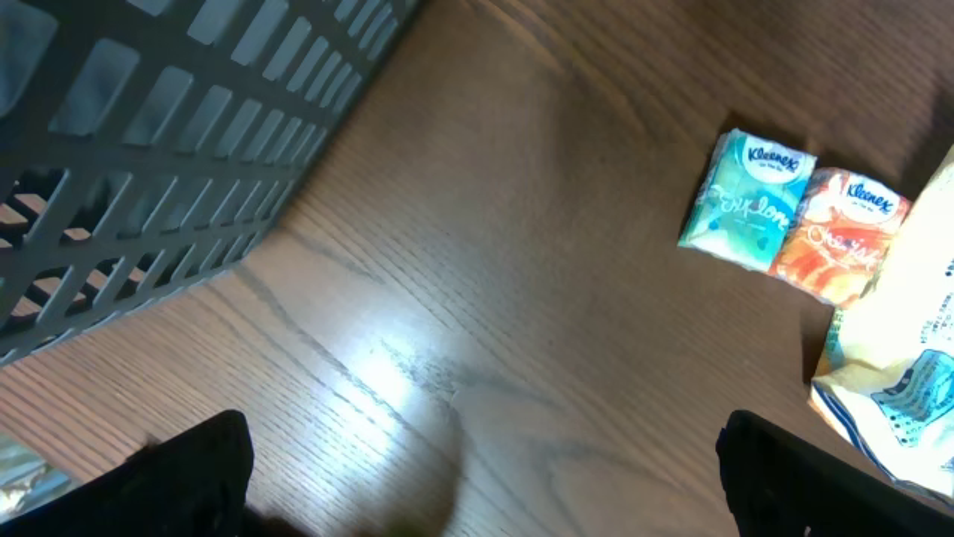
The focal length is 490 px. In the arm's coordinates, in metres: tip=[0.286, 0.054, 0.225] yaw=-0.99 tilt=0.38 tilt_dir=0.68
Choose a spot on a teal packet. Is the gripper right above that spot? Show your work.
Teal packet: pixel (760, 172)
Going straight down, the gripper lands at: (491, 293)
Error right in the picture ~ 0.158 m
Error up in the picture ~ 0.078 m
Picture right, in the arm's axes = (cos(yaw), sin(yaw)) = (cos(-0.99), sin(-0.99)) = (0.549, -0.836)
Picture up, in the arm's axes = (-sin(yaw), cos(yaw)) = (0.836, 0.549)
Move = error right * picture right + error up * picture up = 0.158 * (0.549, -0.836) + 0.078 * (0.836, 0.549) = (0.152, -0.089) m
Target = tip + move = (0.286, 0.054) + (0.152, -0.089) = (0.438, -0.035) m
Distance to move = sqrt(0.152**2 + (-0.089)**2) = 0.176 m
Lined up (within 0.02 m)? 0.176 >= 0.02, so no
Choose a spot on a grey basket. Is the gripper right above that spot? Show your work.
Grey basket: pixel (176, 99)
Going straight down, the gripper lands at: (491, 293)
Error right in the picture ~ -0.098 m
Error up in the picture ~ 0.081 m
Picture right, in the arm's axes = (cos(yaw), sin(yaw)) = (cos(-0.99), sin(-0.99)) = (0.549, -0.836)
Picture up, in the arm's axes = (-sin(yaw), cos(yaw)) = (0.836, 0.549)
Move = error right * picture right + error up * picture up = -0.098 * (0.549, -0.836) + 0.081 * (0.836, 0.549) = (0.014, 0.126) m
Target = tip + move = (0.286, 0.054) + (0.014, 0.126) = (0.300, 0.180) m
Distance to move = sqrt(0.014**2 + 0.126**2) = 0.127 m
Lined up (within 0.02 m)? 0.127 >= 0.02, so no
